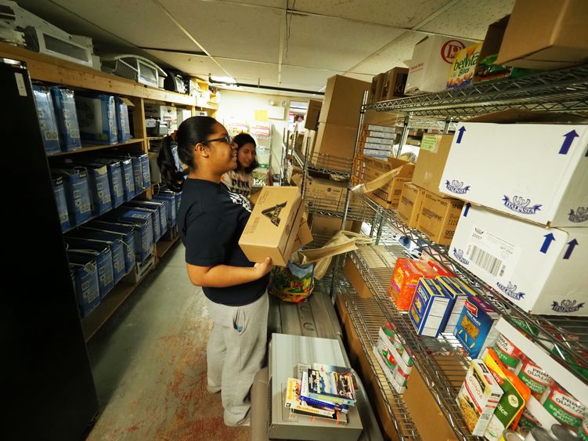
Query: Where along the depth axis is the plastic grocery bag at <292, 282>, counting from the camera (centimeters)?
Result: Its depth is about 171.9 cm.
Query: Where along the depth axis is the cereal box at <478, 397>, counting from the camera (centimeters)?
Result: Its depth is about 79.4 cm.
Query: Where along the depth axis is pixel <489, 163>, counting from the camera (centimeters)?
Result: Its depth is about 76.8 cm.
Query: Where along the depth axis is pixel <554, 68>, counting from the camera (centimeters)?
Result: Its depth is about 68.9 cm.
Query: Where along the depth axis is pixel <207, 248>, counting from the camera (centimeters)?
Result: Its depth is about 109.0 cm.
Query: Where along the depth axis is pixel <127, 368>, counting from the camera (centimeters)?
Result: Its depth is about 168.5 cm.
